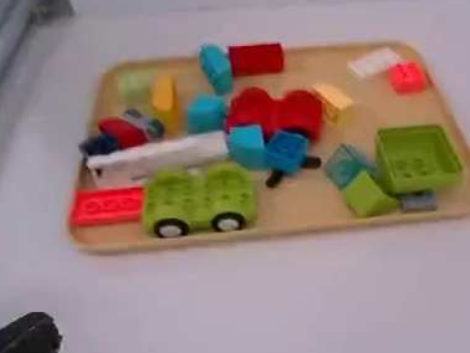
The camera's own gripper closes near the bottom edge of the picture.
The arm's lateral step to align the jaws with the wooden tray seen at (307, 203) is 1.5 centimeters right.
The arm's lateral step to align the jaws with the car seen at (214, 199) is 6.5 centimeters left.
The arm's lateral step to align the jaws with the yellow block seen at (335, 100) is 4.5 centimeters right.
For the fingertips to be even with the wooden tray seen at (307, 203), the arm must advance 31.3 centimeters.
